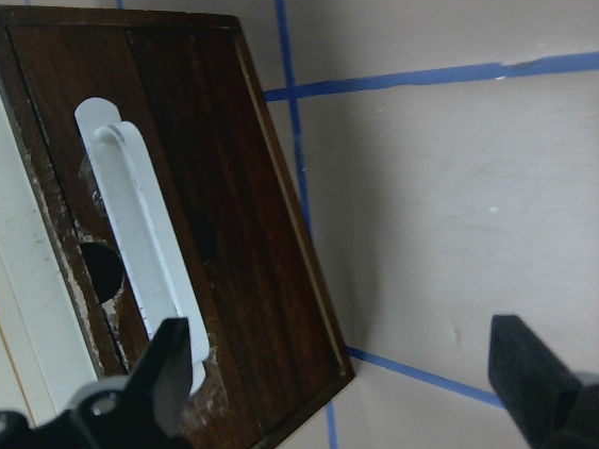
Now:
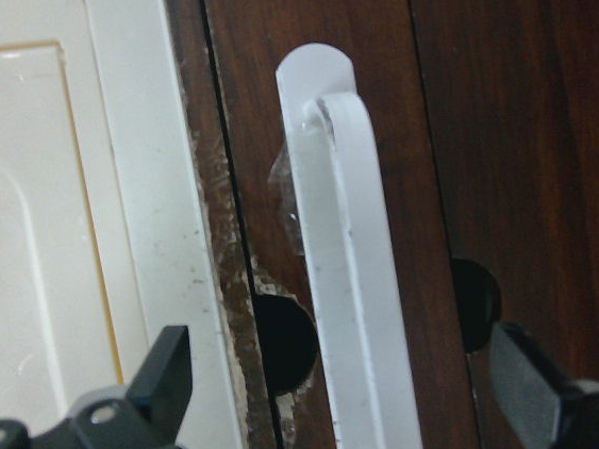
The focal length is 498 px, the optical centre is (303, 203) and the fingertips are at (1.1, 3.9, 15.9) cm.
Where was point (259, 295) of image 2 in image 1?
[82, 243]
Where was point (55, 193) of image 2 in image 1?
out of view
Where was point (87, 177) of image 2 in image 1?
out of view
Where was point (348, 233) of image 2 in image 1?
[139, 189]
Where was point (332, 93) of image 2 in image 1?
[114, 122]
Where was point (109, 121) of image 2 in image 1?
out of view
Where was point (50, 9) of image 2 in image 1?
out of view
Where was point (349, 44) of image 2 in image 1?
[113, 98]
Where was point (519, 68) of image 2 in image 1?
[203, 111]
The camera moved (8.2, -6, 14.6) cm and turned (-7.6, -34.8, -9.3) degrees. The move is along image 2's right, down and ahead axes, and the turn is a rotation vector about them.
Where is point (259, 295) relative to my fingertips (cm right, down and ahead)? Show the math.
In image 1: (82, 243)
Lens distortion: small
Corrected for the turn = (82, 243) rotated by (7.6, 34.8, 9.3) degrees = (400, 165)
Disparity in x = 400 - 259 = 141 px
Pixels from centre = 400 - 303 = 97 px
Depth = (focal length × move right - pixels from centre × move ahead) / disparity = (498 × 8.2 - 97 × 14.6) / 141 = (4083.6 - 1416.2) / 141 = 2667.4 / 141 = 18.9 cm
Right of the camera = (x - centre x) × depth / focal length = (259 - 303) × 18.9 / 498 = -1.7 cm
Down from the camera = (y - centre y) × depth / focal length = (295 - 203) × 18.9 / 498 = 3.5 cm
From the fingertips = (right, down, depth) - fingertips = (-1.7, 3.5, 18.9) - (1.1, 3.9, 15.9) = (-2.8, -0.4, 3.0) cm
Between the fingers? no
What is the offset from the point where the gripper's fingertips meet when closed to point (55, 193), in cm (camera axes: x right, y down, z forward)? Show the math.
In image 1: out of view, so can't triangulate
Estimated depth ≈ 18.1 cm
Right of the camera = (x - centre x) × depth / focal length = (55 - 303) × 18.1 / 498 = -9.0 cm
Down from the camera = (y - centre y) × depth / focal length = (193 - 203) × 18.1 / 498 = -0.4 cm
From the fingertips = (right, down, depth) - fingertips = (-9.0, -0.4, 18.1) - (1.1, 3.9, 15.9) = (-10.1, -4.3, 2.2) cm
Between the fingers? no
